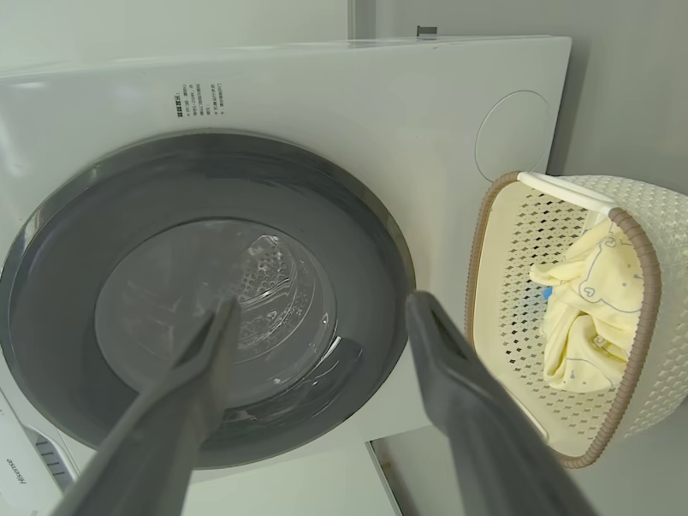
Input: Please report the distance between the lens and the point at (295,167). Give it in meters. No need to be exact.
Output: The depth is 0.41 meters.
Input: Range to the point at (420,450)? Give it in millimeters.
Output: That's 1241 millimeters.
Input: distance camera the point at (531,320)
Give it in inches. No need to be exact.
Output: I'd estimate 23 inches.
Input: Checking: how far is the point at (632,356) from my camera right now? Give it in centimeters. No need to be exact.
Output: The point at (632,356) sits about 36 centimeters away.
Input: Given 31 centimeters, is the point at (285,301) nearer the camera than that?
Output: no
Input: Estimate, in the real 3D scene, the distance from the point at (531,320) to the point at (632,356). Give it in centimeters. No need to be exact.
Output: Around 23 centimeters, point to point.
